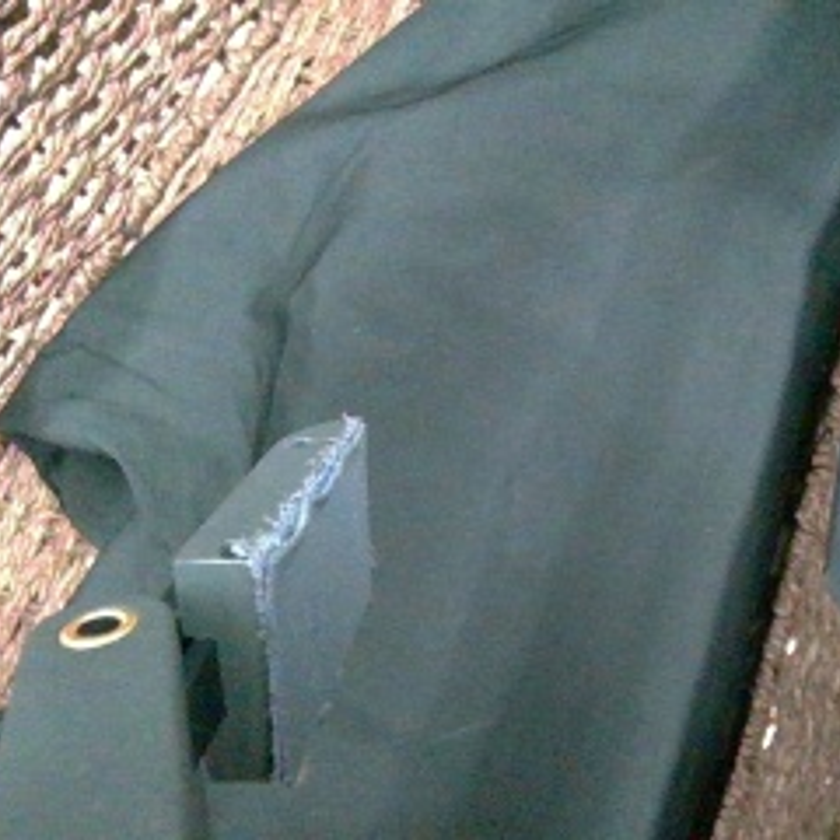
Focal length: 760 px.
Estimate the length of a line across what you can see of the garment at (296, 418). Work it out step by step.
Actual size ≈ 23.7 cm
Edges: (1, 418), (813, 418)
Size in the image = 813 − 1 = 812 px
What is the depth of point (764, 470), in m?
0.204
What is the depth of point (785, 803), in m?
0.158
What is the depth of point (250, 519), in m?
0.075
